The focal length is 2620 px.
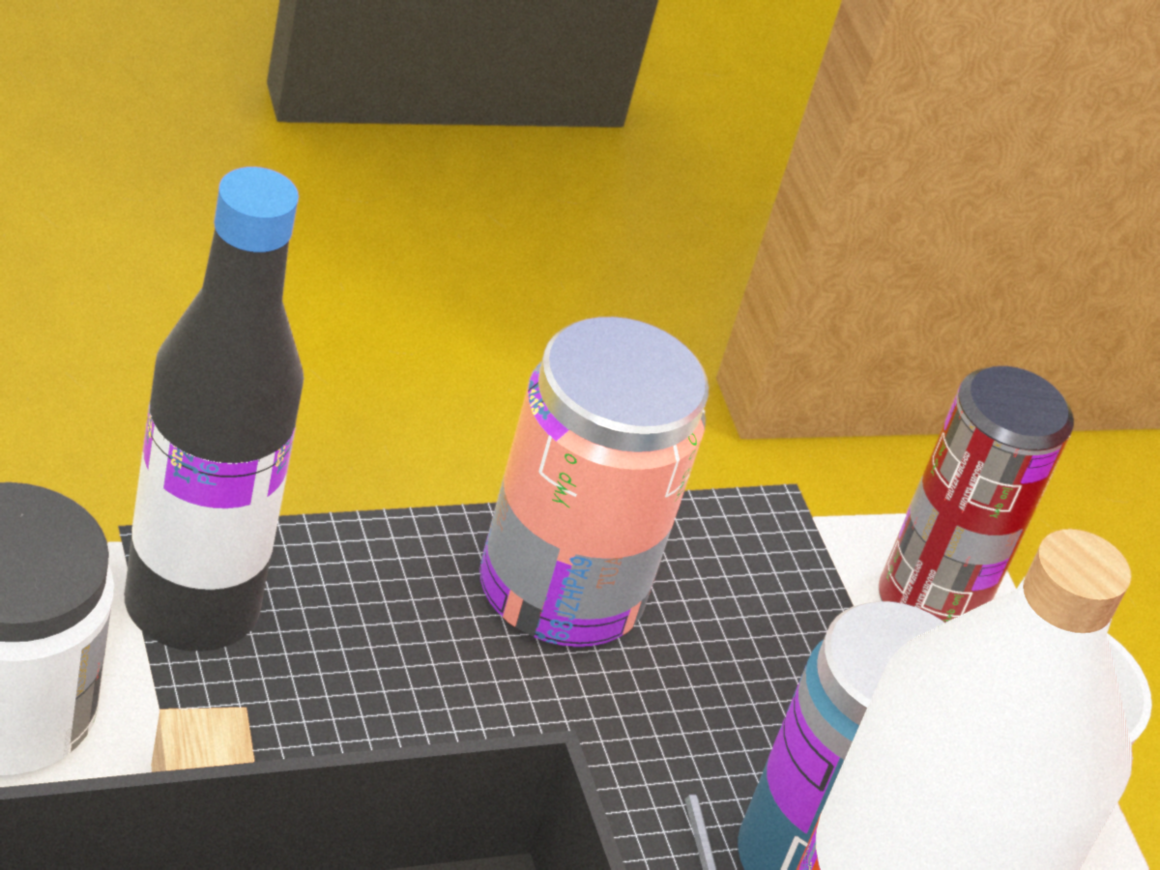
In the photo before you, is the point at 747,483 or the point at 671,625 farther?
the point at 747,483

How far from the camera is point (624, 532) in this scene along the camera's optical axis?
3.683ft

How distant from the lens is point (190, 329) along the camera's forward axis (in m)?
1.03

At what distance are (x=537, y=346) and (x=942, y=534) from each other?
4.869 feet

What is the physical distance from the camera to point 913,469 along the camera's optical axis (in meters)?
2.63

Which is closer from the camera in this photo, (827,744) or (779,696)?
(827,744)

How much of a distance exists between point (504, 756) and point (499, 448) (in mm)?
1502

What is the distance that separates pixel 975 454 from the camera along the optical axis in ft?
3.78

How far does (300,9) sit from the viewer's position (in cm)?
272.0

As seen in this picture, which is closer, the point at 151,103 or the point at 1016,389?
the point at 1016,389

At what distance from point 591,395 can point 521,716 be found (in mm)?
151

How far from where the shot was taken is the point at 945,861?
860 mm

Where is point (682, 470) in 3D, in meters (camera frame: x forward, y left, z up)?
(1.115, -0.044, -0.015)

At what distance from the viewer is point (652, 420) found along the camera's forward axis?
3.575ft

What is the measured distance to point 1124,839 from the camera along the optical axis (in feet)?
3.82

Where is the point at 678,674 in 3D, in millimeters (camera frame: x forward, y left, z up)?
(1179, -44, -108)

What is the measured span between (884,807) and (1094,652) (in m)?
0.09
